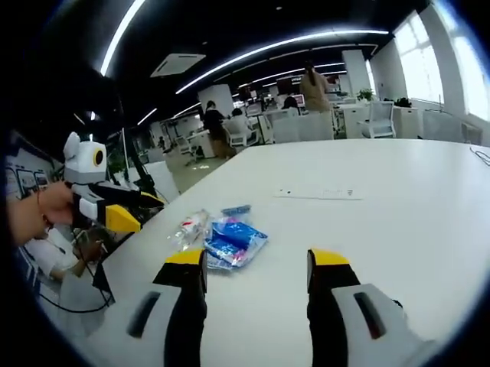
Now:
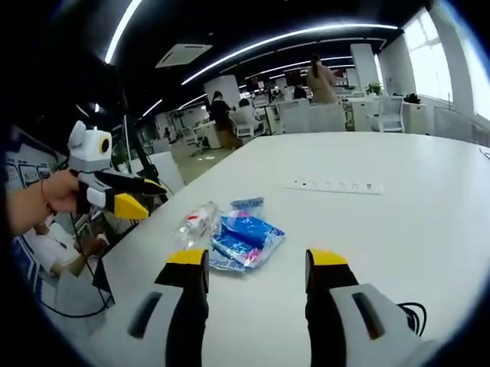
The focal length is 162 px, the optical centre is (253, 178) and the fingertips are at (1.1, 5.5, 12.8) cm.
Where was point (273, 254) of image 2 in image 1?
[257, 255]
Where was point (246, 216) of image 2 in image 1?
[234, 222]
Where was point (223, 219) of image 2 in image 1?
[214, 225]
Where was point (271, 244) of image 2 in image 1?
[255, 246]
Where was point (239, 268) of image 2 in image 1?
[227, 267]
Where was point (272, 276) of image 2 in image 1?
[260, 275]
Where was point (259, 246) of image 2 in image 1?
[244, 248]
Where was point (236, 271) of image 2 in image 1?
[225, 270]
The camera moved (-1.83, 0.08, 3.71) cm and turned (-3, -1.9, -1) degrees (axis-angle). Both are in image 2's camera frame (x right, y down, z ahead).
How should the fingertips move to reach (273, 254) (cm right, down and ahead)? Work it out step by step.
In image 1: (257, 255)
Lens distortion: too large to triangulate
Depth ~ 29.0 cm
Right of the camera ~ 3.9 cm
Down from the camera ~ 14.7 cm
From the fingertips = (right, down, depth) - fingertips = (3.9, 14.7, 29.0) - (1.1, 5.5, 12.8) = (2.8, 9.2, 16.2) cm
Between the fingers? no
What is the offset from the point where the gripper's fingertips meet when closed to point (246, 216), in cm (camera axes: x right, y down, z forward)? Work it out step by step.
In image 1: (234, 222)
Lens distortion: small
Corrected for the turn = (234, 222) rotated by (3, 1.9, 1) degrees = (239, 213)
Disparity in x = 239 - 246 = -7 px, too small to triangulate
Depth ~ 36.7 cm
Right of the camera ~ -1.7 cm
Down from the camera ~ 8.8 cm
From the fingertips = (right, down, depth) - fingertips = (-1.7, 8.8, 36.7) - (1.1, 5.5, 12.8) = (-2.8, 3.3, 23.9) cm
Between the fingers? no
